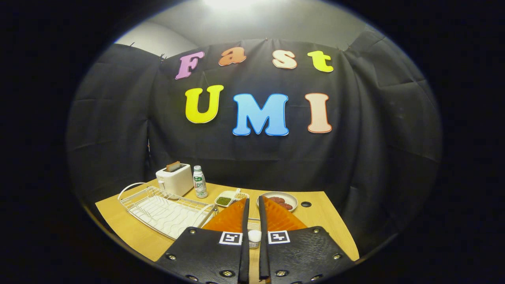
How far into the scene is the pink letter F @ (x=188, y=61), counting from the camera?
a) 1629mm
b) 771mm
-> b)
